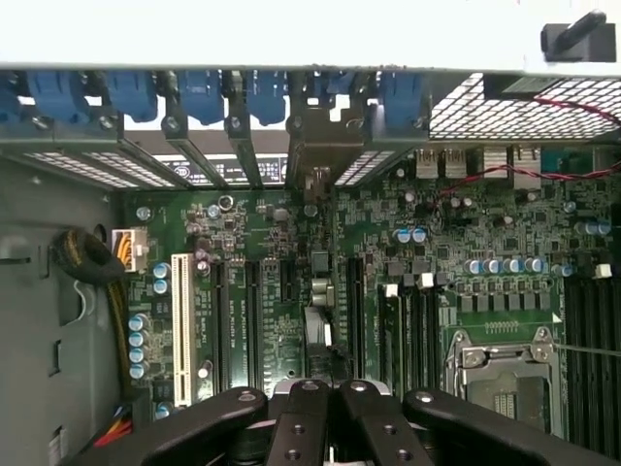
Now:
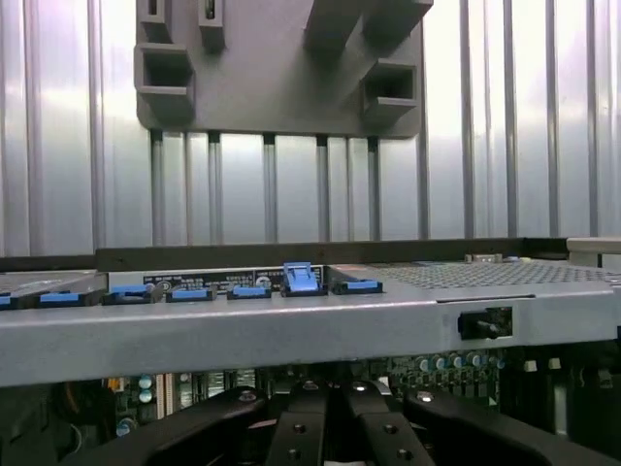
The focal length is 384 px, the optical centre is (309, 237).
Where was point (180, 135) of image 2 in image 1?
hidden
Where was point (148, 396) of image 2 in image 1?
[163, 287]
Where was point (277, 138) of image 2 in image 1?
hidden
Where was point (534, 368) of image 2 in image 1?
[608, 273]
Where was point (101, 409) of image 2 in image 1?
[106, 271]
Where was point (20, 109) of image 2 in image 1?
out of view
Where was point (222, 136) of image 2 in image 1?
hidden
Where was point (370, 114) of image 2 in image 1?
out of view
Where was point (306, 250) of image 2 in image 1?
hidden
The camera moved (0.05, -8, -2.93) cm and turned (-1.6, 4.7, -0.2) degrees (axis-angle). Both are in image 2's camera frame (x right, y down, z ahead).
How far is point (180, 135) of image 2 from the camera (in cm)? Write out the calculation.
In image 1: hidden, so can't triangulate
Estimated depth ≈ 27.4 cm
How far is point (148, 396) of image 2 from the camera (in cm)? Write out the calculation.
In image 1: (163, 287)
Lens distortion: small
Corrected for the turn = (163, 287) rotated by (1.6, -4.7, 0.2) degrees = (126, 277)
Disparity in y = 277 - 396 = -119 px
Pixels from centre = 277 - 237 = 40 px
Depth = (focal length * move down - pixels from centre * move ahead) / disparity = (384 * (-8) - 40 * (-2.93)) / (-119) = (-3072 - (-117.2)) / (-119) = -2954.8 / (-119) = 24.8 cm
